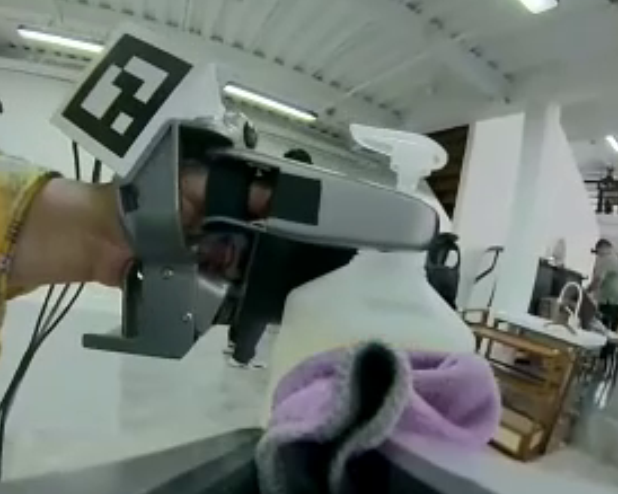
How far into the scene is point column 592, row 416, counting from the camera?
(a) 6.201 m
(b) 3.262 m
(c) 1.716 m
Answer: (c) 1.716 m
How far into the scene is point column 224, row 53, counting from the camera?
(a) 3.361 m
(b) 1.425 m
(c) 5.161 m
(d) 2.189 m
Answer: (a) 3.361 m
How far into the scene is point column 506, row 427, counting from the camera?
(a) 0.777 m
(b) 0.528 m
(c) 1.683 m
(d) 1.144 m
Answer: (c) 1.683 m
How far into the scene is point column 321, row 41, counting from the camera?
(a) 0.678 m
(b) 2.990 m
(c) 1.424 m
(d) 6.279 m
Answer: (b) 2.990 m
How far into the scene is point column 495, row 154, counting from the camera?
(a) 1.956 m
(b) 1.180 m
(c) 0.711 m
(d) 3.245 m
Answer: (d) 3.245 m
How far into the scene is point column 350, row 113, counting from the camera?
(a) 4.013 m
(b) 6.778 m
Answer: (a) 4.013 m
